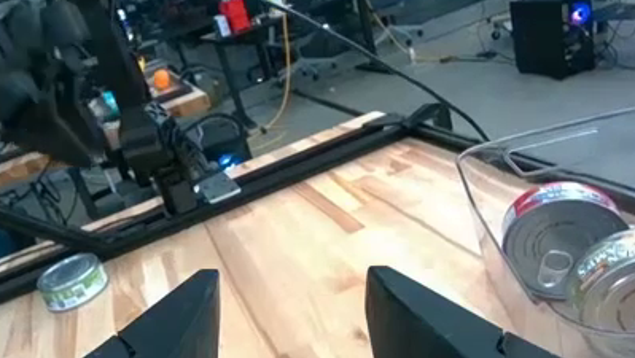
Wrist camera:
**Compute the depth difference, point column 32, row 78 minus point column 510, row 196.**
-17.5 centimetres

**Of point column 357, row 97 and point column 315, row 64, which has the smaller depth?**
point column 357, row 97

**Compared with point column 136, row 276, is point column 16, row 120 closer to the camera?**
yes

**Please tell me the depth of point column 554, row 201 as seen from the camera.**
39.1 centimetres

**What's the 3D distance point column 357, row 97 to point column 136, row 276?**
359.0 centimetres

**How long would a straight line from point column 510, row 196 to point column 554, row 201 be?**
20.2 centimetres

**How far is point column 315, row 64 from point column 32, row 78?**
465.1 centimetres

